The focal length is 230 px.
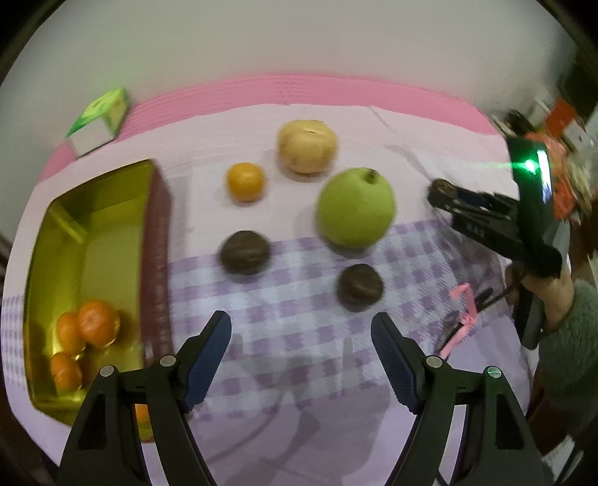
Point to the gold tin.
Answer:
[93,231]

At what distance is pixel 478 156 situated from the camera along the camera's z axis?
0.329 m

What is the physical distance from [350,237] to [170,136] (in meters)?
0.287

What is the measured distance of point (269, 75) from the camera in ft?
1.176

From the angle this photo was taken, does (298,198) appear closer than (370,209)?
No

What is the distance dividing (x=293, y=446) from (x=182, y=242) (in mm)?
198

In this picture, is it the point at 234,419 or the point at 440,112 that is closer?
the point at 234,419

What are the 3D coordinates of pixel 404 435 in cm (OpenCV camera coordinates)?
(8.8, 15.3, 13.3)

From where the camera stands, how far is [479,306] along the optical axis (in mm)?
144

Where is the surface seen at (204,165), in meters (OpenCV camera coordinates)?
(-0.111, -0.102, 0.236)

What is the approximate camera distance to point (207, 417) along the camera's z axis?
0.430 ft

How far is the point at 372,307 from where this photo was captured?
0.597 ft

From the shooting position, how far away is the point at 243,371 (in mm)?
151

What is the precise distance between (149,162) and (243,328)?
0.176 m

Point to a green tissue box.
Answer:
(99, 122)

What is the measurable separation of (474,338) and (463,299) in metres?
0.045

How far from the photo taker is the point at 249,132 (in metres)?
0.268

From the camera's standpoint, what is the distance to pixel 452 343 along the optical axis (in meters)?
0.156

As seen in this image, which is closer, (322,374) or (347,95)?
(322,374)

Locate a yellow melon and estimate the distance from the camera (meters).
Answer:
(307, 151), 0.200 meters

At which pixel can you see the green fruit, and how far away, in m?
(354, 207), 0.162 m
